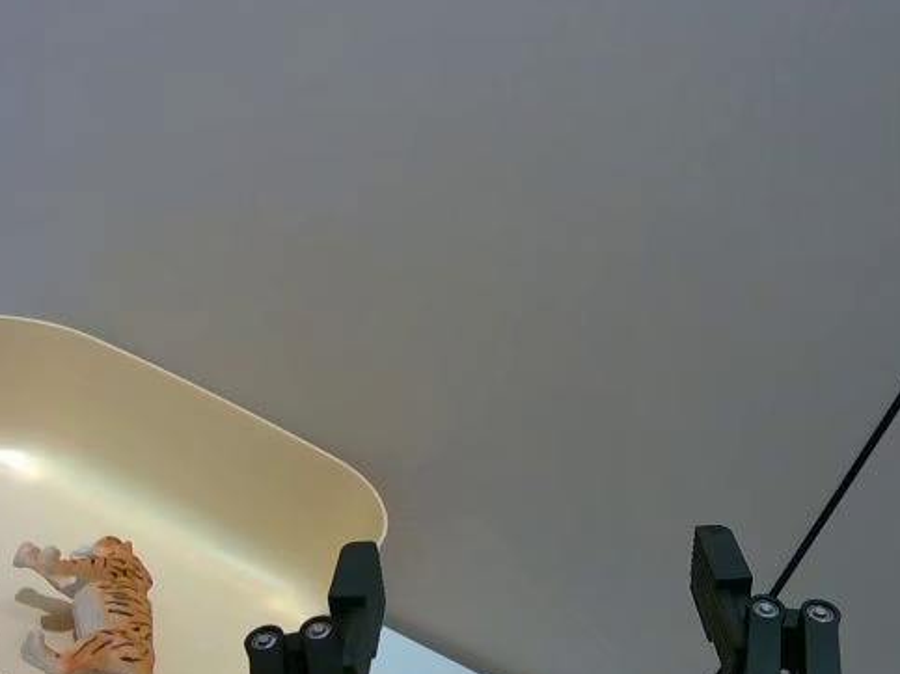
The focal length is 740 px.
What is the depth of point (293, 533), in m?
0.383
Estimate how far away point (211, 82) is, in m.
0.323
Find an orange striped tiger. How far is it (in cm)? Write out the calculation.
Position in the image: (105, 578)
Edge pixels: (25, 659), (153, 666)
Span in pixels = sqrt((153 - 25)^2 + (666 - 659)^2) = 128 px
Real span: about 5.3 cm
Depth = focal length * real span / span in pixels = 740 * 5.3 / 128 = 30.6 cm
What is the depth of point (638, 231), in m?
0.296
